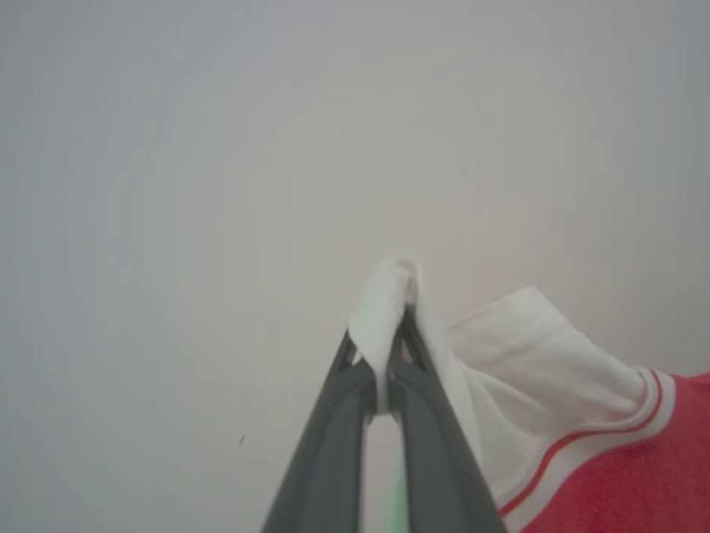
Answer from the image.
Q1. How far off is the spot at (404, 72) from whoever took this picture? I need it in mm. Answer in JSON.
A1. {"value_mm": 315}

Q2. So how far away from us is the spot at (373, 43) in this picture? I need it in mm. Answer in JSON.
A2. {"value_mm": 313}

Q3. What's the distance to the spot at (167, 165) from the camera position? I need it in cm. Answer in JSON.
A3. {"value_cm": 31.8}

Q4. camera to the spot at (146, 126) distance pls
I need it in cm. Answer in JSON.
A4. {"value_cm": 31.7}

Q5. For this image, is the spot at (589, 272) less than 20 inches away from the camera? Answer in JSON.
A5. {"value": true}

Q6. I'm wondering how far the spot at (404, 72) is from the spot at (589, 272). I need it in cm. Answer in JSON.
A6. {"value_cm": 24.9}

